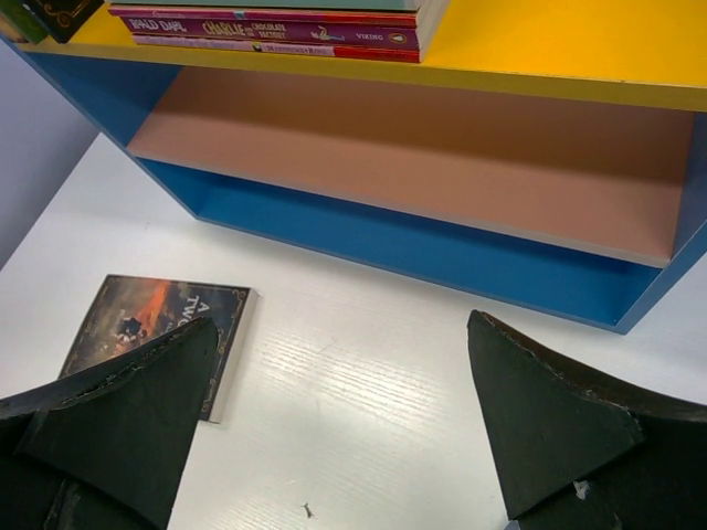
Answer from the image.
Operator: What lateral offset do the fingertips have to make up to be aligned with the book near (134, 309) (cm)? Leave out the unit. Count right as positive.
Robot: -25.3
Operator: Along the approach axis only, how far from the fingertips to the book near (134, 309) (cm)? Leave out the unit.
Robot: 20.9
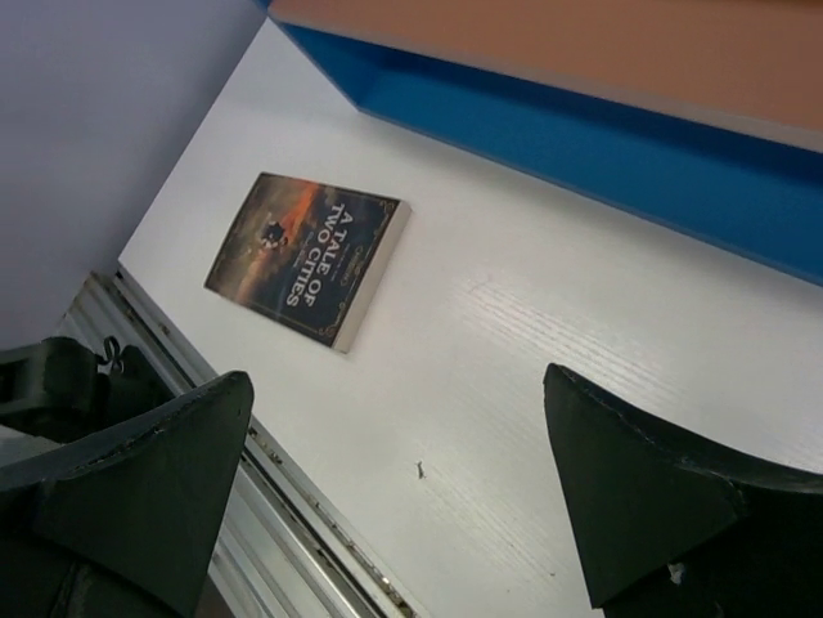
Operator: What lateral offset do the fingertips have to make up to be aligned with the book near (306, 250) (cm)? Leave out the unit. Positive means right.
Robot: -9.6
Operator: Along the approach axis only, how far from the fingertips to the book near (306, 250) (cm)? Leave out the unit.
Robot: 27.8
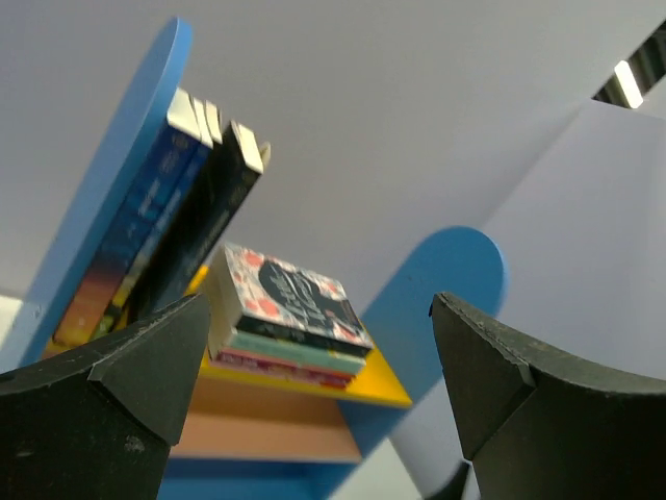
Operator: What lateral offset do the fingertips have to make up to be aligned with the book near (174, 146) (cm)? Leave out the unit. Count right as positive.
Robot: -10.3
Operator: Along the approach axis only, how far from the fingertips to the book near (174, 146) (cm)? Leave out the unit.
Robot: 14.8
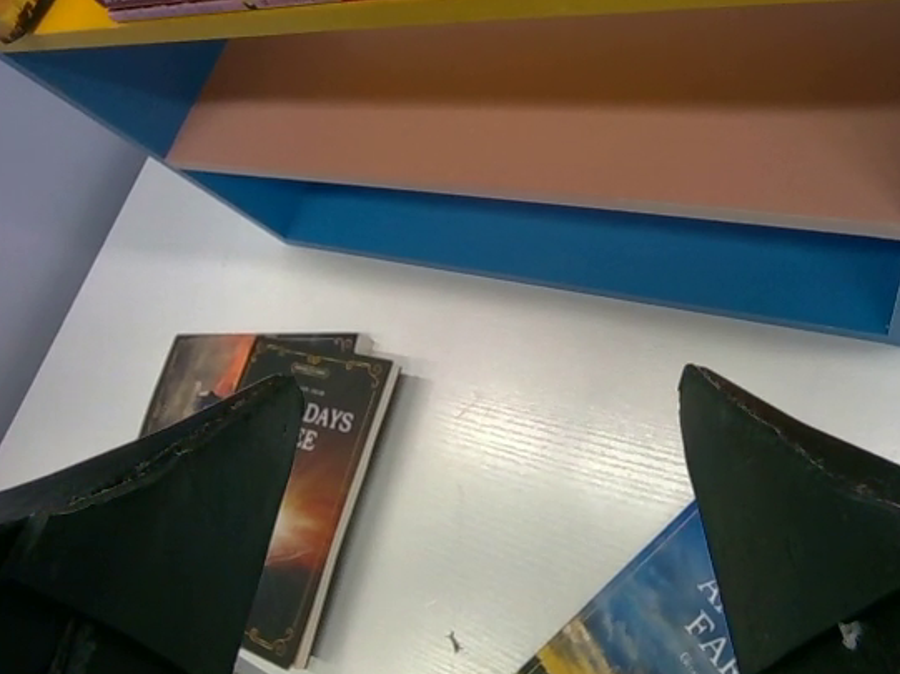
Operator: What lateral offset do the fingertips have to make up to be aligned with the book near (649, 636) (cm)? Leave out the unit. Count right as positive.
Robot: 8.0
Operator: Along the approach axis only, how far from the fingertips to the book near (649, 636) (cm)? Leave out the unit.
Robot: 0.5
